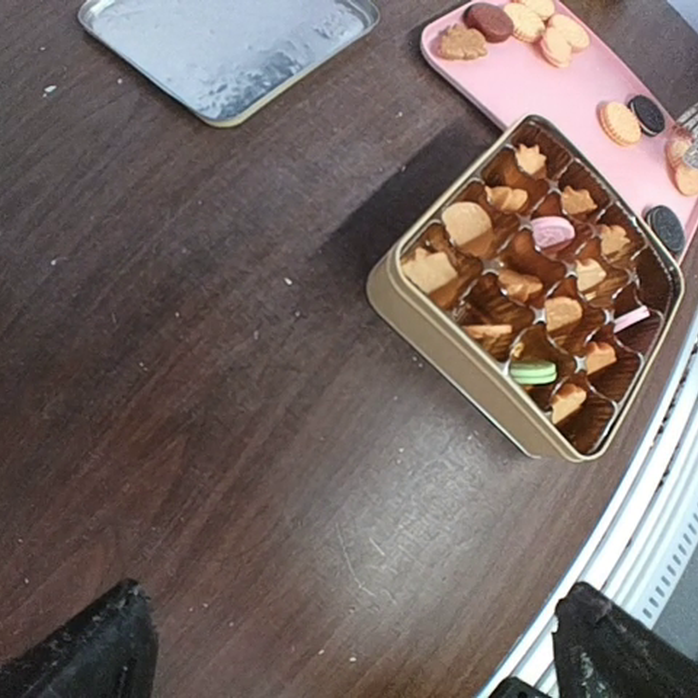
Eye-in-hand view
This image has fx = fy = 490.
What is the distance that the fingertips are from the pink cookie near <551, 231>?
Roughly 28.8 cm
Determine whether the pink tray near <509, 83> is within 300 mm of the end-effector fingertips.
No
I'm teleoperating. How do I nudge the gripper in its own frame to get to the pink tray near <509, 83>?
13.4 cm right, then 15.9 cm up, then 37.1 cm forward
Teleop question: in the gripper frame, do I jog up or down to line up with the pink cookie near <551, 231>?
Up
